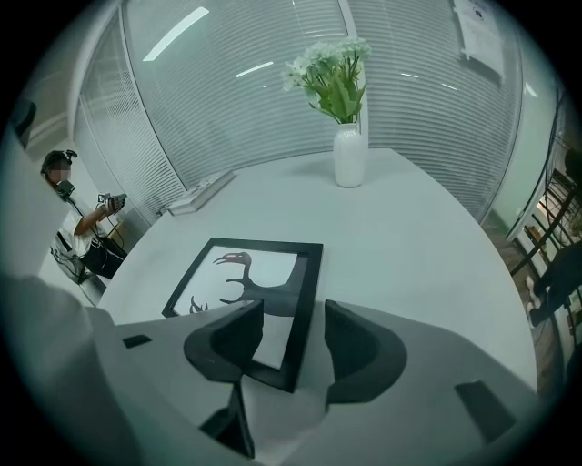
camera to the vase near column 348, row 156 distance pls
(1) 22.6 cm
(2) 56.6 cm
(3) 35.8 cm
(4) 89.5 cm
(1) 22.6 cm

Check which of the spot at column 312, row 328 and the spot at column 365, row 171 is farther from the camera.
(1) the spot at column 365, row 171
(2) the spot at column 312, row 328
(1) the spot at column 365, row 171

How far away does the spot at column 182, row 127 sit from the point where this was shot?
(1) 49.6 cm
(2) 87.0 cm
(3) 152.7 cm
(1) 49.6 cm

